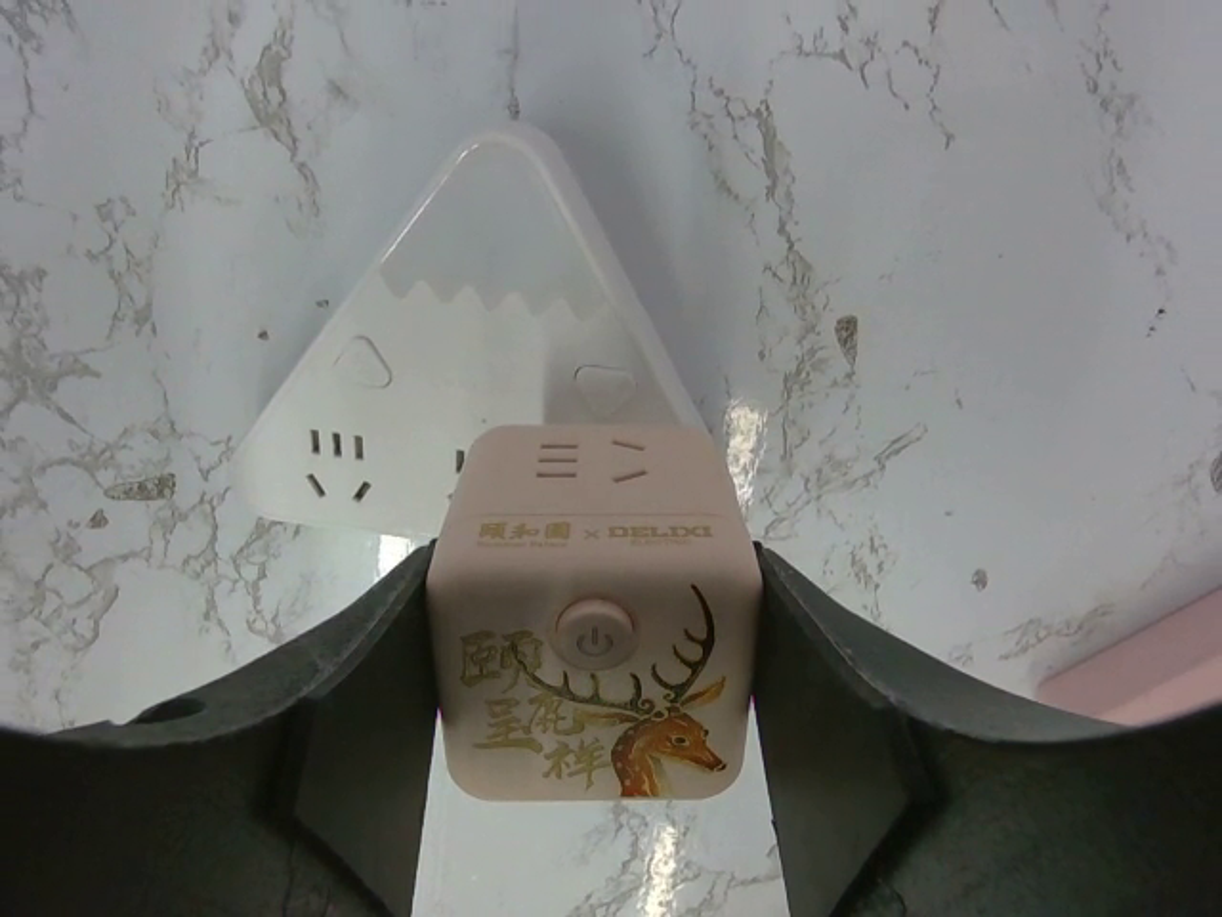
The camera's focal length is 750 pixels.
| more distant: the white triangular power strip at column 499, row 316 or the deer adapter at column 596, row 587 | The white triangular power strip |
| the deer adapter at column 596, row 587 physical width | 5.3 centimeters |
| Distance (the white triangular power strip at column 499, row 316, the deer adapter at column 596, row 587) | 9.6 centimeters |
